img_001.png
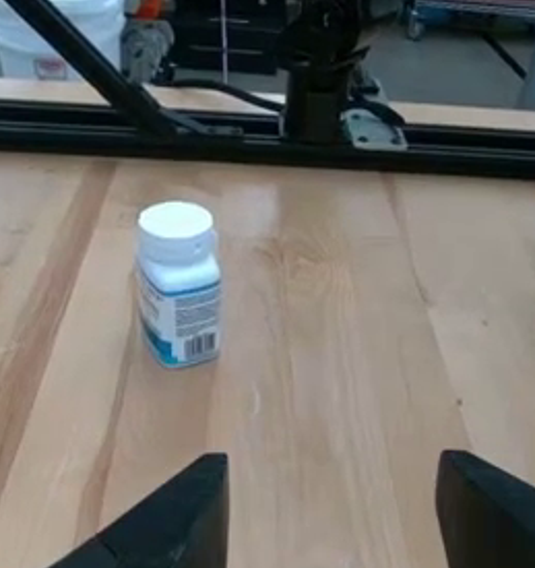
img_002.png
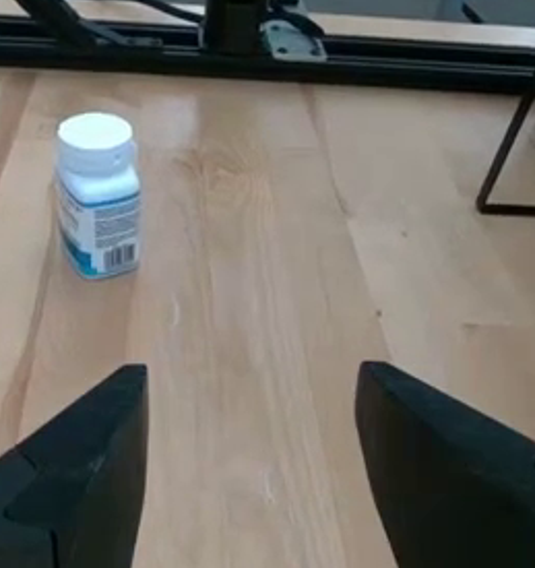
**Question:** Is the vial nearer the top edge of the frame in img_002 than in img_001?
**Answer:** yes

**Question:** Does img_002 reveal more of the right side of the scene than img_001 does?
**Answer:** yes

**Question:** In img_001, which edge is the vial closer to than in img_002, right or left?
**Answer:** right

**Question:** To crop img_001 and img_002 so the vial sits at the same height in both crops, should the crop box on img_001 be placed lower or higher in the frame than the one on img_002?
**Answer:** lower

